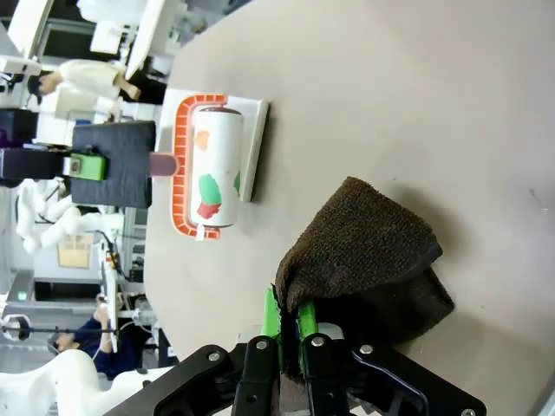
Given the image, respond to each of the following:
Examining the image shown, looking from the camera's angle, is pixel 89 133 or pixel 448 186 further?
pixel 89 133

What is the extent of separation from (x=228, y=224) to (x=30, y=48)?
5569 mm

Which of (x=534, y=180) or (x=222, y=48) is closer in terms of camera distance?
(x=534, y=180)

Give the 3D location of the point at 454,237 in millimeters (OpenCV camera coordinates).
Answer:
(97, 13, 155)

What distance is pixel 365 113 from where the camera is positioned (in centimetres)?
21.3

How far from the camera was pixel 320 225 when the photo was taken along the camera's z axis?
5.23 inches

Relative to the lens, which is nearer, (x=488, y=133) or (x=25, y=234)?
(x=488, y=133)

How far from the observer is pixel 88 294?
15.963 ft

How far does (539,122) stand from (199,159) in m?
0.25

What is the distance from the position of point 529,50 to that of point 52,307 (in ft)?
19.11

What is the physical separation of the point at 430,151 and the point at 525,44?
8.9 centimetres

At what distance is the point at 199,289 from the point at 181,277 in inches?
3.17

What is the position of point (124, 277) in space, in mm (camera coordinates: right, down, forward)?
(-1036, 434, 1948)

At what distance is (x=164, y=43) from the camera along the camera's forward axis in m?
1.21

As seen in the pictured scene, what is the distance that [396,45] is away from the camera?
0.19 metres

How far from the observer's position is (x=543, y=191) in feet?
0.37

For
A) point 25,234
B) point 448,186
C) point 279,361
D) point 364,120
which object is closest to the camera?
point 279,361

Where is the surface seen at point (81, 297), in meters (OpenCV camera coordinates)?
(-3.514, 1.511, 4.808)

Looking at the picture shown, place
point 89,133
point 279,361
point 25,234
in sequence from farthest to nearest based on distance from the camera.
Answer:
point 25,234 > point 89,133 > point 279,361

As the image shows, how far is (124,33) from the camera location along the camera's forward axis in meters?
3.46

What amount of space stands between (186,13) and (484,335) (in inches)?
145.89

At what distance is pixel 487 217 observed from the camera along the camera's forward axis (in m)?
0.14

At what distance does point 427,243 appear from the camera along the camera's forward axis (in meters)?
0.13
